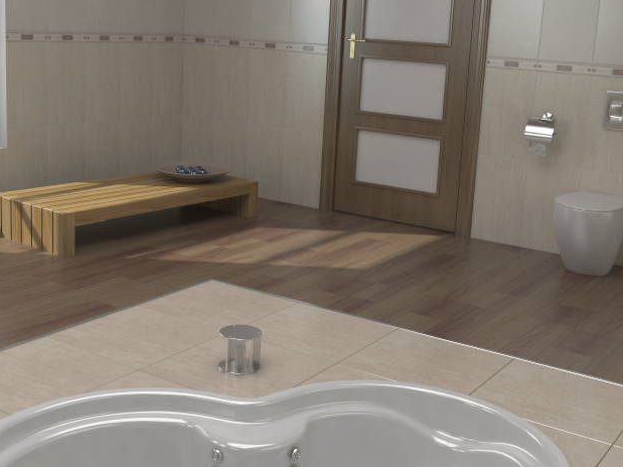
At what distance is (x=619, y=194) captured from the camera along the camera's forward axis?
188 inches

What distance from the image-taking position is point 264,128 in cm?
600

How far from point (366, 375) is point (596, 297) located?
62.5 inches

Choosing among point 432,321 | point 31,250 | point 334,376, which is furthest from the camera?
point 31,250

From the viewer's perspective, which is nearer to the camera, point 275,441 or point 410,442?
point 275,441

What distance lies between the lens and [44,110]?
535 centimetres

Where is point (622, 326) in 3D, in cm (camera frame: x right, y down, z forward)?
(134, 40, 386)

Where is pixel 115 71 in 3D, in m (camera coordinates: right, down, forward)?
(-1.28, -1.05, 5.77)

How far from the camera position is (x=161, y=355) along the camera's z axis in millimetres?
3282

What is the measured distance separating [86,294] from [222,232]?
131 centimetres

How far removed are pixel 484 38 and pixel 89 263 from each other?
2.50 meters

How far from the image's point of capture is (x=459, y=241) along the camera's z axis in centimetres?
521

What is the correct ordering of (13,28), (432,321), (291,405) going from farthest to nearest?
(13,28) → (432,321) → (291,405)

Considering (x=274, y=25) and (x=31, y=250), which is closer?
(x=31, y=250)

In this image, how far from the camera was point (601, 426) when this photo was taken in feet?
9.50

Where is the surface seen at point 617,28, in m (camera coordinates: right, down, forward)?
(1.61, -1.08, 4.63)

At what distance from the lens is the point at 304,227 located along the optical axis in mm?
5332

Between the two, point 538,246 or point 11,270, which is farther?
point 538,246

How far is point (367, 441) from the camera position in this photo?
121 inches

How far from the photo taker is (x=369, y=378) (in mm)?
3174

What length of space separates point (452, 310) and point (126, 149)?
290cm

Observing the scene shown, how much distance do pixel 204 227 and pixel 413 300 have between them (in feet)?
5.26

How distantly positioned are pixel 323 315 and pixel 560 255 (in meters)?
1.82
